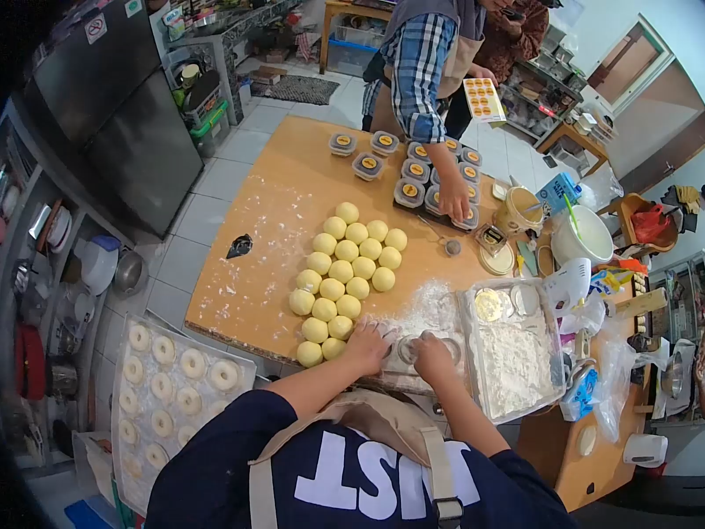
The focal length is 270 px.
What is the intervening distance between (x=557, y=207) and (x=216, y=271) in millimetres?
1035

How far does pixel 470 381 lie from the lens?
0.579 metres

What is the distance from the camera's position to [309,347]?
0.566m

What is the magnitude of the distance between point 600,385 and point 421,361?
64.9 cm

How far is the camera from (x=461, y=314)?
0.646 metres

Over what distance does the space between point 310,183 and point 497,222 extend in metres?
0.568

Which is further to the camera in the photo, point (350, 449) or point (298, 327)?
point (298, 327)

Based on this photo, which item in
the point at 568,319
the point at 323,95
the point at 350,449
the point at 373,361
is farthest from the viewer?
the point at 323,95

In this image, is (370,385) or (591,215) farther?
(591,215)

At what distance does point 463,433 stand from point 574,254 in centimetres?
63.6

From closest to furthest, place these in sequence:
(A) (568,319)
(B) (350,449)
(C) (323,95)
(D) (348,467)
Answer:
(D) (348,467) < (B) (350,449) < (A) (568,319) < (C) (323,95)

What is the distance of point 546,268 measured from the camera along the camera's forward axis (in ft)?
2.375

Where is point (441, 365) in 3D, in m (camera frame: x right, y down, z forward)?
(0.160, 0.187, 0.454)

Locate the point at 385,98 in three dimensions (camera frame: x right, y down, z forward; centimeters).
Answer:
(9.3, -54.6, 76.7)

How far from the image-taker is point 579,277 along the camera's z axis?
53.8cm

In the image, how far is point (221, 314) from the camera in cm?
58.4

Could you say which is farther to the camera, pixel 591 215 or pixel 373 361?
pixel 591 215

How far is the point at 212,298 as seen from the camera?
1.955 feet

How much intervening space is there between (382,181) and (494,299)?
1.497 ft

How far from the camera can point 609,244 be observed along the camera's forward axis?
572mm

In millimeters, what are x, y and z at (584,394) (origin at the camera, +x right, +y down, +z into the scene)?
(675, 389, 510)

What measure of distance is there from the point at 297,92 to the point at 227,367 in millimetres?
2101

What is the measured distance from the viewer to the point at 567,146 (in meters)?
1.895
